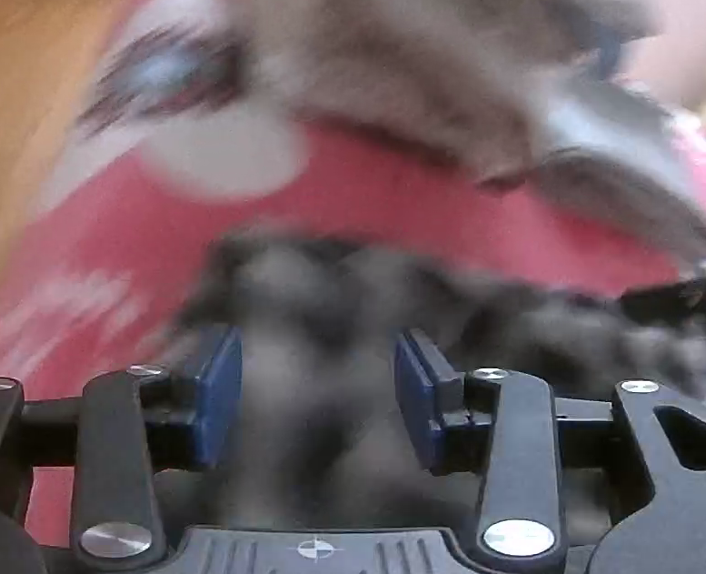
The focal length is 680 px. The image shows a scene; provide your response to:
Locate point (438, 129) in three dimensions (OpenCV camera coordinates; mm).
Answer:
(60, -108, 462)

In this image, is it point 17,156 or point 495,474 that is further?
point 17,156

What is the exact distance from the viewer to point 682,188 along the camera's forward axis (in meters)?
0.625

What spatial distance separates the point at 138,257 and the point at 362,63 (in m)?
0.208

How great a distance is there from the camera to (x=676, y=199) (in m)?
0.598

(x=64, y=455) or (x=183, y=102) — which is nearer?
(x=64, y=455)

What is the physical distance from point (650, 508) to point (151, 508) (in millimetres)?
55

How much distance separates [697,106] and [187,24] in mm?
2005

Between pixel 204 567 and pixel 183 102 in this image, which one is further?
pixel 183 102

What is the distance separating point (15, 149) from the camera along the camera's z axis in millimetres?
944

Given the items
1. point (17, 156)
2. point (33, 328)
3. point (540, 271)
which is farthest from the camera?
point (17, 156)

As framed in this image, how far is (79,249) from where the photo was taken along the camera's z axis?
313mm

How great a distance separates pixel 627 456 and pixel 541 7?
359mm

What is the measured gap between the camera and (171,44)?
1.503 feet

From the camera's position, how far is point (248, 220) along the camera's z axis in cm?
36.1

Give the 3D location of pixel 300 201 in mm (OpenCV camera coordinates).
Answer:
(-30, -49, 389)

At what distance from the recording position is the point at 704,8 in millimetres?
1822

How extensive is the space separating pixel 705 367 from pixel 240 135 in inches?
14.93

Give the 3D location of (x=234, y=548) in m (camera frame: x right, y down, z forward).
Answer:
(-0.011, 0.027, 0.065)

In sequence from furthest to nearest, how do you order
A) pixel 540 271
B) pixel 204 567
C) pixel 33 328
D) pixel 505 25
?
pixel 540 271 → pixel 505 25 → pixel 33 328 → pixel 204 567

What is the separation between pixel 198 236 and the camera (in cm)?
34.1

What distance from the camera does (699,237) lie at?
0.623 meters

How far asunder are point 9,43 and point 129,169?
38.00 inches
